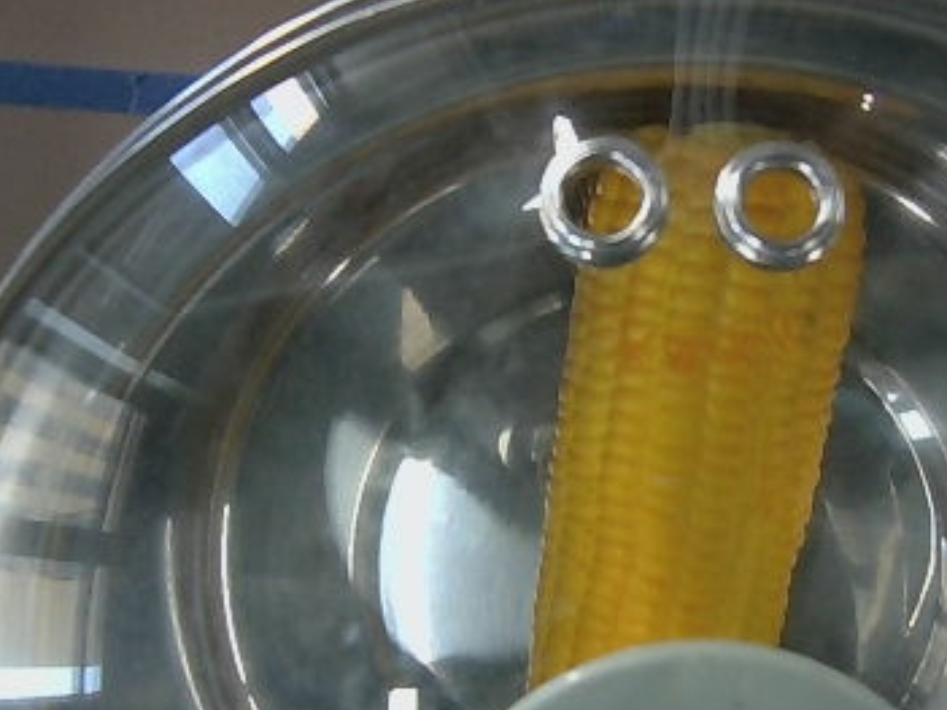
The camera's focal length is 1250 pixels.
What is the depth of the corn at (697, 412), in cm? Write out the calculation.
True size ≈ 4.9 cm
Opposite edges: (562, 393), (827, 431)
Size in the image = √((827 - 562)² + (431 - 393)²) = 268 px
Distance from the camera = focal length × true size / size in the image = 1250 × 4.9 / 268 = 22.9 cm
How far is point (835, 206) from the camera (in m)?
0.21
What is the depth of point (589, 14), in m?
0.17
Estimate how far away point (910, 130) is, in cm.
19.1
